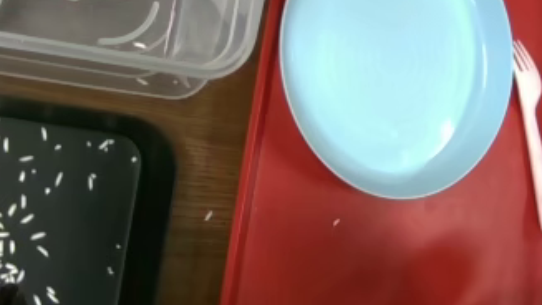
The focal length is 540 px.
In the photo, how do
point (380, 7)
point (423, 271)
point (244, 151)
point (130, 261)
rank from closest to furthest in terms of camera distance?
point (130, 261), point (244, 151), point (380, 7), point (423, 271)

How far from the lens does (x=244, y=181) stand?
12.34 inches

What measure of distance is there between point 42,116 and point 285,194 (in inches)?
5.67

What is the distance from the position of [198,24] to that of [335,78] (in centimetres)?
9.6

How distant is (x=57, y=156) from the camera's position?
0.910 ft

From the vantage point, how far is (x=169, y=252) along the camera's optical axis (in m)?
0.308

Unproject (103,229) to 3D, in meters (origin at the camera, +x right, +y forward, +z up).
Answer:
(-0.088, 0.290, -0.040)

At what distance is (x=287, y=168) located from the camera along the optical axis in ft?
1.088

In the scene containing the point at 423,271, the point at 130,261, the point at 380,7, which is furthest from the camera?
the point at 423,271

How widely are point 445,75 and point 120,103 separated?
223 mm

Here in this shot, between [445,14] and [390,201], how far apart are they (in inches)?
5.44

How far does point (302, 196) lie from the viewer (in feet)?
1.104

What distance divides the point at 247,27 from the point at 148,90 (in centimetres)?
10.8

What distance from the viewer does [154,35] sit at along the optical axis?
29.1 cm

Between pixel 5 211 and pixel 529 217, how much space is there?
1.201ft

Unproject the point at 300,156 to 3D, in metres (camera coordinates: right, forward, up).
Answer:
(0.019, 0.335, -0.002)

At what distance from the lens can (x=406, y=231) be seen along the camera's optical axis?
1.217 feet

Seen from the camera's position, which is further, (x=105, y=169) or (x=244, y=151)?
(x=244, y=151)

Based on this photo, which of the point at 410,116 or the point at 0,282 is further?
the point at 410,116

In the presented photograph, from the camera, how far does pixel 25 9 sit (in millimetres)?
267

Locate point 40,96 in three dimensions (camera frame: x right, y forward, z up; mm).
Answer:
(-116, 274, 28)

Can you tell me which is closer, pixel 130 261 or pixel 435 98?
pixel 130 261

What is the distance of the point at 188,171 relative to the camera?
30.9 centimetres
